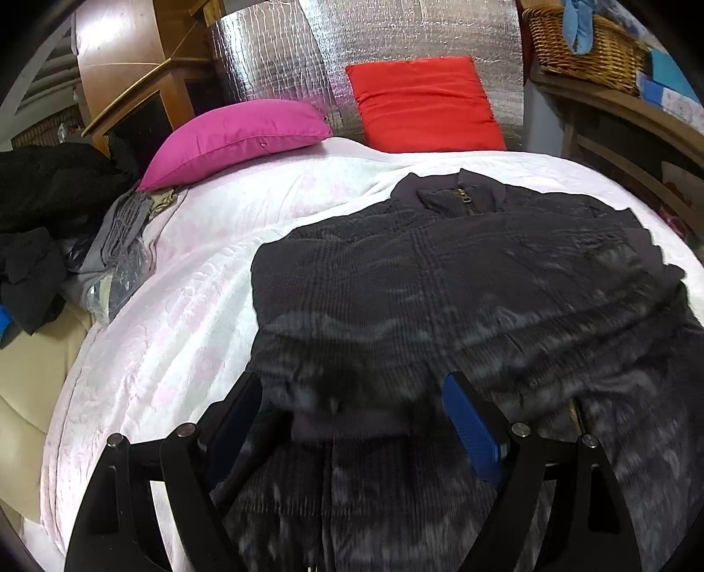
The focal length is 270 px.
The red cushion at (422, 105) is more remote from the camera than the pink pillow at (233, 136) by 196 mm.
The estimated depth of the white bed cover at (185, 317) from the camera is 282 mm.
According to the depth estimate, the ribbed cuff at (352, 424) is 149 mm from the camera.
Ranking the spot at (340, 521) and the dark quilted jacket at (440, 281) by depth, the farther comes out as the dark quilted jacket at (440, 281).
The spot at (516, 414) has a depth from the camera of 130 mm.
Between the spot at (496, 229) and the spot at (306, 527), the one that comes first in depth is the spot at (306, 527).
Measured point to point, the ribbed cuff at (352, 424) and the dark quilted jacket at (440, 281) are 112 mm apart.
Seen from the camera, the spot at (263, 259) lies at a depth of 260 mm.
